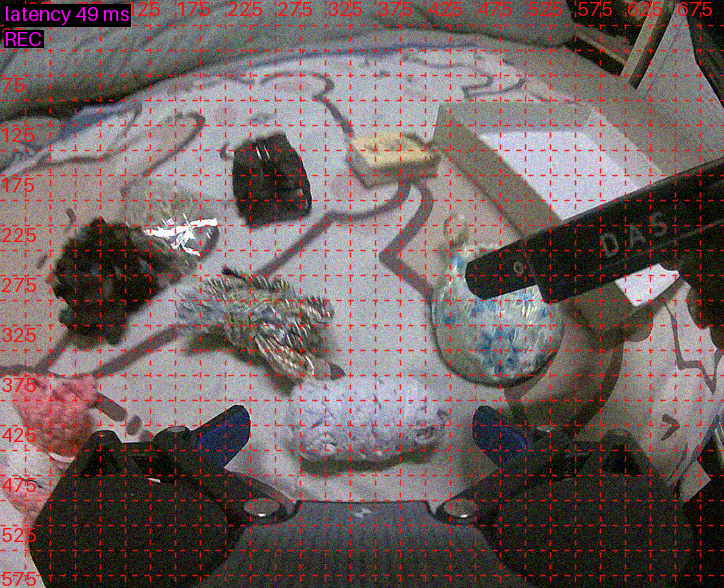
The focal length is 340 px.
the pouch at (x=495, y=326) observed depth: 19.3 cm
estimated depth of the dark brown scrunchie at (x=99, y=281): 17.6 cm
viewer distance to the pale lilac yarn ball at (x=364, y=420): 15.1 cm
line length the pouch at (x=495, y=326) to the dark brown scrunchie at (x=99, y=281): 26.0 cm
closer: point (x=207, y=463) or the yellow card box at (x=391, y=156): point (x=207, y=463)
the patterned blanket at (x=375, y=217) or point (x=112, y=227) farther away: the patterned blanket at (x=375, y=217)
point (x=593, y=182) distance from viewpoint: 32.7 cm
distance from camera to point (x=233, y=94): 34.1 cm
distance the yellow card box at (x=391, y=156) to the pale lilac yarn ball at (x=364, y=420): 22.7 cm
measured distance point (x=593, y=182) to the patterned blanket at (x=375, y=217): 31.1 cm
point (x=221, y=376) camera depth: 19.6 cm
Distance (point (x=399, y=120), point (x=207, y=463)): 39.8 cm
